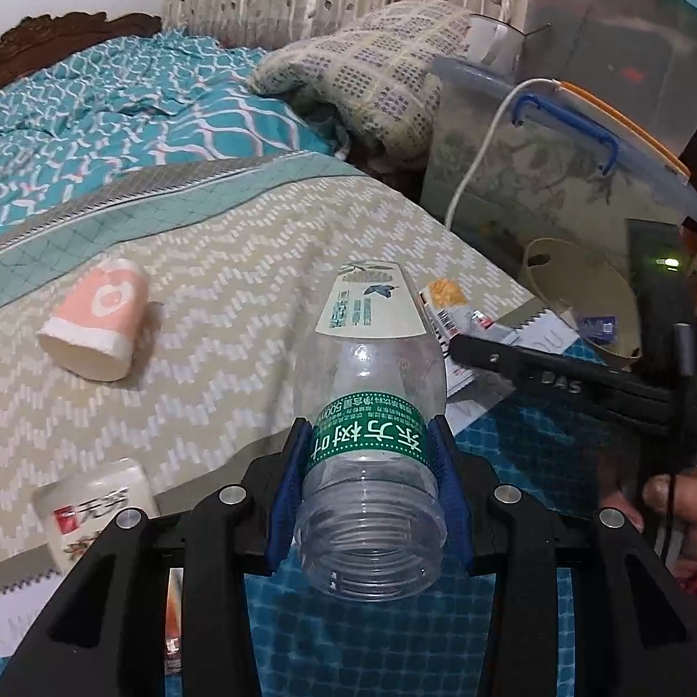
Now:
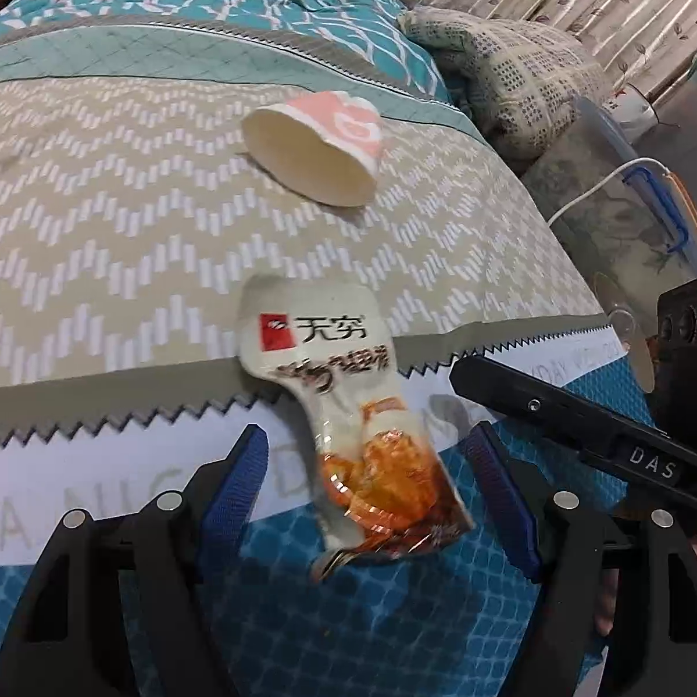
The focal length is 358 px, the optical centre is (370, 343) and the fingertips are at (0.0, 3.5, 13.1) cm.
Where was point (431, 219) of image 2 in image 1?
[227, 330]
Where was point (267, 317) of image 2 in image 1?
[58, 512]
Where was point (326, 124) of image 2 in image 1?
[80, 318]
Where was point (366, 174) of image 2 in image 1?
[106, 355]
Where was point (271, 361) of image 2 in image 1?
[65, 541]
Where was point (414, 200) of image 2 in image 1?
[209, 317]
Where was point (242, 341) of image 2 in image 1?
[47, 532]
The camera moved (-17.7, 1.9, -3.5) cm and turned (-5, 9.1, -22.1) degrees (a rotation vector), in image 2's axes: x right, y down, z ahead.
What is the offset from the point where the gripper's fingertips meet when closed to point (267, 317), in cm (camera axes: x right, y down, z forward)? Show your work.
In image 1: (58, 512)
Lens distortion: too large to triangulate
Depth ≈ 13.6 cm
Right of the camera ≈ -4.1 cm
Down from the camera ≈ -1.0 cm
From the fingertips = (right, down, depth) - fingertips = (-4.1, -1.0, 13.6) - (0.0, 3.5, 13.1) = (-4.1, -4.5, 0.5) cm
Would the fingertips close on that exact spot? no
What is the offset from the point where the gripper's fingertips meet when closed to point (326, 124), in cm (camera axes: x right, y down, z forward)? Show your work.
In image 1: (80, 318)
Lens distortion: too large to triangulate
Depth ≈ 18.4 cm
Right of the camera ≈ -2.6 cm
Down from the camera ≈ -13.1 cm
From the fingertips = (right, down, depth) - fingertips = (-2.6, -13.1, 18.4) - (0.0, 3.5, 13.1) = (-2.6, -16.6, 5.3) cm
Would the fingertips close on that exact spot? no
